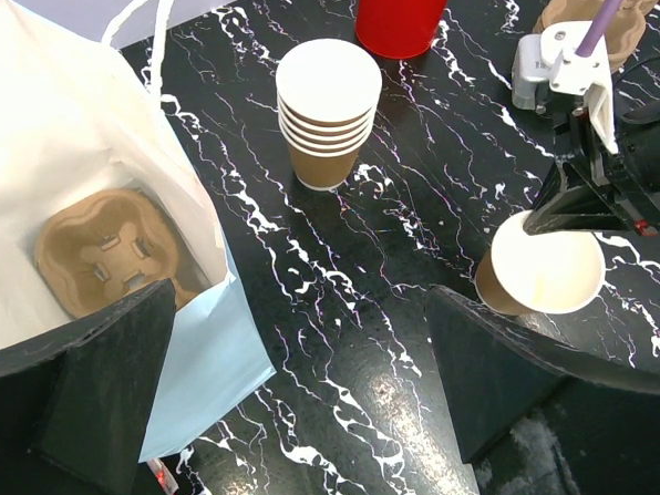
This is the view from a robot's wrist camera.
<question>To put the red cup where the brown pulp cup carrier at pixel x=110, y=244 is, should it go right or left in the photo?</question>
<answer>left</answer>
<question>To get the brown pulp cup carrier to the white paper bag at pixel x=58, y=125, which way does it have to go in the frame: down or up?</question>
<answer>up</answer>
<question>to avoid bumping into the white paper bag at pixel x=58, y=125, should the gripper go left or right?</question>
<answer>right</answer>
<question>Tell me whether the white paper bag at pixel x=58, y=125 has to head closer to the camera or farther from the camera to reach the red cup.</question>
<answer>farther</answer>
